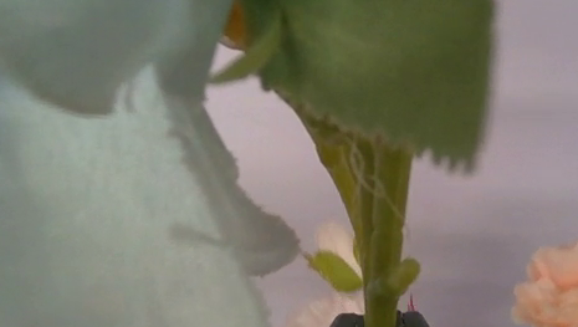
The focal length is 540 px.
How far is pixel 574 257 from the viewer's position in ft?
0.639

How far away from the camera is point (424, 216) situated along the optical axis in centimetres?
40.5

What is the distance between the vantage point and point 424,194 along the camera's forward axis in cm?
39.9

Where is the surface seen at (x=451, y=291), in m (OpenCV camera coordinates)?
(0.133, 0.105, 0.423)

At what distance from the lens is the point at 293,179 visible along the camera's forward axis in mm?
414

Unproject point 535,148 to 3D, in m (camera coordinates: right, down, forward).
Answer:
(0.179, -0.011, 0.365)

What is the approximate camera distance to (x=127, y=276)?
5.5cm

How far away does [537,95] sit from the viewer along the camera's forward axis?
352 millimetres

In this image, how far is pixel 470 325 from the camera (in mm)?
431

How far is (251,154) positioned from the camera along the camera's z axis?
0.418 meters

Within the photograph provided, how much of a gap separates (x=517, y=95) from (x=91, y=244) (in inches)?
13.97

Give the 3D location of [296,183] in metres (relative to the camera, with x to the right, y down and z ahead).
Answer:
(0.007, 0.015, 0.414)

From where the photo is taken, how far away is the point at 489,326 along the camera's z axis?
428 mm
